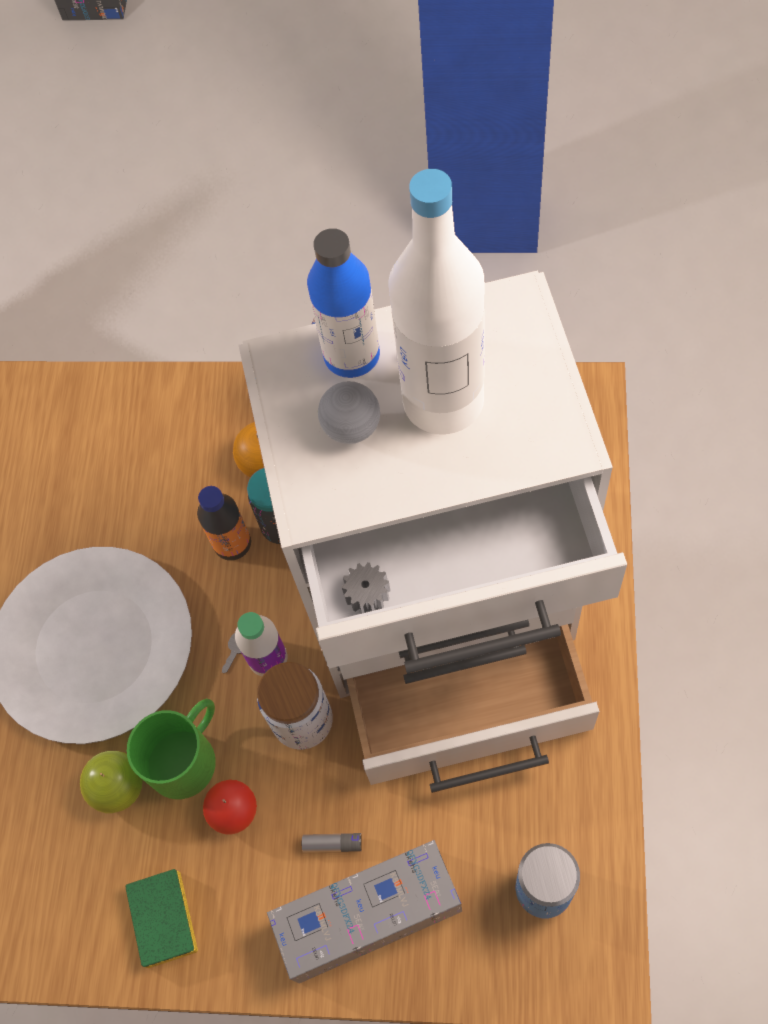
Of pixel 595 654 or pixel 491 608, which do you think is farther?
pixel 595 654

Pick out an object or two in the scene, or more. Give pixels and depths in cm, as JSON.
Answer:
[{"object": "mug", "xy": [173, 751], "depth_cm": 150.0}, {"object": "battery", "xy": [331, 842], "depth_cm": 142.3}]

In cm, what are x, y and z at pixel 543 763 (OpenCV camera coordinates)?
(18.6, 29.3, 140.8)

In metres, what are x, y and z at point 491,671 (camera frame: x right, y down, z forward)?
(0.134, 0.198, 1.504)

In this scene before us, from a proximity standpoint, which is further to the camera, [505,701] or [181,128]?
[181,128]

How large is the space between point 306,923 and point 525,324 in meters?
0.694

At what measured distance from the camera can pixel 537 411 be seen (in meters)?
1.114

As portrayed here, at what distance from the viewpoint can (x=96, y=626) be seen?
1.577 m

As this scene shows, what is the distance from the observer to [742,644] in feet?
7.540

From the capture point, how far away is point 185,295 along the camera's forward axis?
2.730m

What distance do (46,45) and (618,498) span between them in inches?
87.60

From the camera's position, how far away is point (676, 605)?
2.340 meters

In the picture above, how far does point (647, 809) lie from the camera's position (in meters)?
2.184

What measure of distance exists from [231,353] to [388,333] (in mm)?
1543

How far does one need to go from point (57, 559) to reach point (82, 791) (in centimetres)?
32.4

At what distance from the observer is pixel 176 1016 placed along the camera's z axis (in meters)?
2.098

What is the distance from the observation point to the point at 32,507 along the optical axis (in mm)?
1661

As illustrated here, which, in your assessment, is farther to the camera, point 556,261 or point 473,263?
point 556,261
